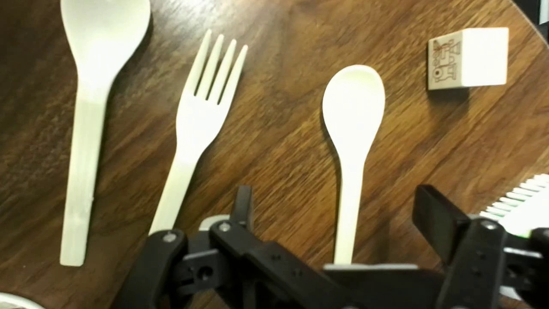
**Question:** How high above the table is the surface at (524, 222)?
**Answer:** roughly 21 mm

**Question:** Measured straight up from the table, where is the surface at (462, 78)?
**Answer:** roughly 27 mm

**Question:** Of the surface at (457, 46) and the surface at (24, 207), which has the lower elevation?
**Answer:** the surface at (24, 207)

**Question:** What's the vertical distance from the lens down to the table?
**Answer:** roughly 175 mm

